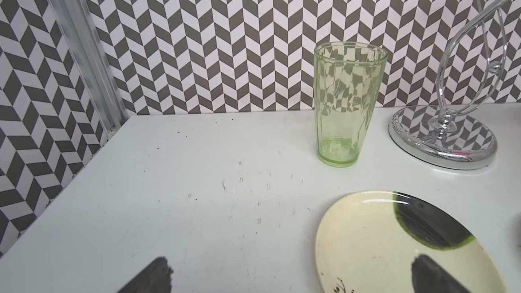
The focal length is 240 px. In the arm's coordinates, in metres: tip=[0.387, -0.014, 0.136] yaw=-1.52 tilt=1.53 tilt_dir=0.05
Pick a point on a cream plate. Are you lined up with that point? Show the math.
Cream plate: pixel (373, 253)
Going straight down, the gripper lands: below the image
Offset right in the image ≈ 0.088 m
Offset up in the image ≈ 0.090 m
Image right, in the arm's axes = (cos(yaw), sin(yaw)) = (cos(-1.52), sin(-1.52)) = (0.051, -0.999)
Image up, in the arm's axes = (-sin(yaw), cos(yaw)) = (0.999, 0.051)
Move = offset right · image right + offset up · image up = 0.088 · (0.051, -0.999) + 0.090 · (0.999, 0.051) = (0.094, -0.083) m
Goal = tip + move = (0.387, -0.014) + (0.094, -0.083) = (0.481, -0.097) m
Distance to move = √(0.094² + (-0.083)²) = 0.125 m
Lined up (within 0.02 m)? 0.125 ≥ 0.02, so no
